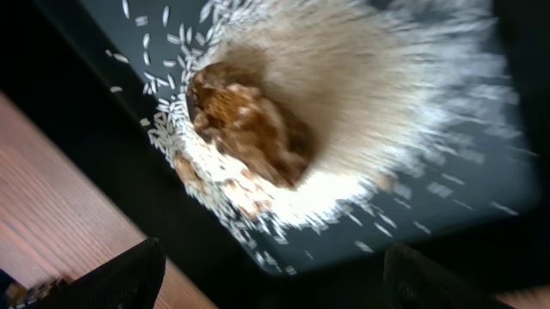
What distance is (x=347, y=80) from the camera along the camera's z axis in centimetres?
12.5

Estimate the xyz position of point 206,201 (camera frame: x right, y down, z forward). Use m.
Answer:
(-0.043, 0.029, 0.175)

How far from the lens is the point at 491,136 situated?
0.417 ft

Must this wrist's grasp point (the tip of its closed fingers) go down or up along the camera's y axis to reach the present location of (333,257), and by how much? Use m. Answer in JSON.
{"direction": "down", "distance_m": 0.034}

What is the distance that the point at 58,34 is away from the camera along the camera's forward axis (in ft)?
0.452

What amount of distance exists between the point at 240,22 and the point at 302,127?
55mm

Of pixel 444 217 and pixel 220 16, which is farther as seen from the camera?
pixel 444 217

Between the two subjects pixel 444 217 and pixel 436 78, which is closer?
pixel 436 78

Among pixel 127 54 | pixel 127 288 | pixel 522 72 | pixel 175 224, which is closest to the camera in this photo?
pixel 127 288

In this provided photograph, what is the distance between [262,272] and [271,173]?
0.348 ft

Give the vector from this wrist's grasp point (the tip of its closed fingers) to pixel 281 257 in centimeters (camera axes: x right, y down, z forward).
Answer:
(0.5, 3.7, 9.6)

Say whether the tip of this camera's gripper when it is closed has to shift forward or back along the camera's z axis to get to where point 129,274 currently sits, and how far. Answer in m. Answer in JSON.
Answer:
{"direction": "back", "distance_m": 0.021}

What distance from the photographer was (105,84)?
0.148 metres

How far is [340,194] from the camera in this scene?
0.156m

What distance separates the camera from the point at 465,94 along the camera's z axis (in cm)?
12.0

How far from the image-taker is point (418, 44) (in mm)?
114

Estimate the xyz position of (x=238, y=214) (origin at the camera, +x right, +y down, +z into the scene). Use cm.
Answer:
(-2.4, 3.7, 17.7)

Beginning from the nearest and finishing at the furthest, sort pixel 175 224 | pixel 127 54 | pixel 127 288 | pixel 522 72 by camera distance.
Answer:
pixel 127 288 → pixel 522 72 → pixel 127 54 → pixel 175 224

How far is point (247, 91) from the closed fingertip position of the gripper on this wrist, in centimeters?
6.5

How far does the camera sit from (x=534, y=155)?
5.04 inches

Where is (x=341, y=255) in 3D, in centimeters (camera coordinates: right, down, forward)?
(4.2, 6.5, 18.0)

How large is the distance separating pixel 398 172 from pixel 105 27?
0.162 meters

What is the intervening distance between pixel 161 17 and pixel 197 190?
95 millimetres

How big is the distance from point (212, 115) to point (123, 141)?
62 mm

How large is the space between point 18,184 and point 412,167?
0.878 feet

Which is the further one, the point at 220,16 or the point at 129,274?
the point at 220,16

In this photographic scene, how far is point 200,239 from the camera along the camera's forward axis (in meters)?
0.172
